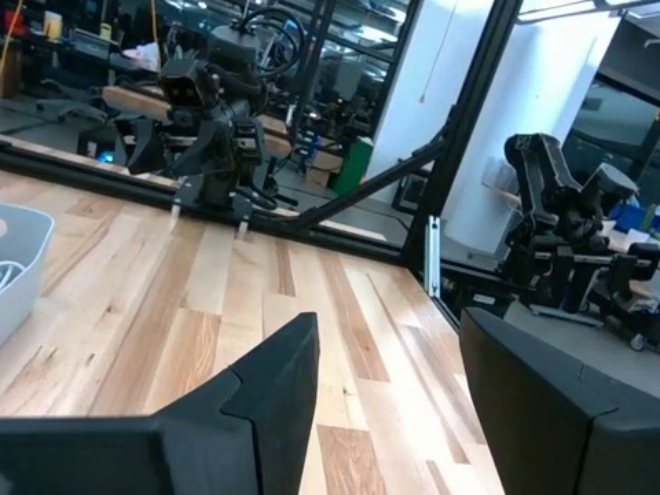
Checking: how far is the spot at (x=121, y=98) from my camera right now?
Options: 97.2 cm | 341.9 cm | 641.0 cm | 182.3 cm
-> 182.3 cm
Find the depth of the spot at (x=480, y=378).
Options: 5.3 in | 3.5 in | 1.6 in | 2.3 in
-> 3.5 in
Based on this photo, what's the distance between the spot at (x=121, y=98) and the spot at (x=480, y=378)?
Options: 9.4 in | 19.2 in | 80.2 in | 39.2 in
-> 80.2 in
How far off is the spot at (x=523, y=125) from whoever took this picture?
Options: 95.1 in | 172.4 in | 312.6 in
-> 172.4 in
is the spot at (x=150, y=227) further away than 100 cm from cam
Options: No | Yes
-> No
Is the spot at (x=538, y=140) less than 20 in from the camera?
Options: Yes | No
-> No
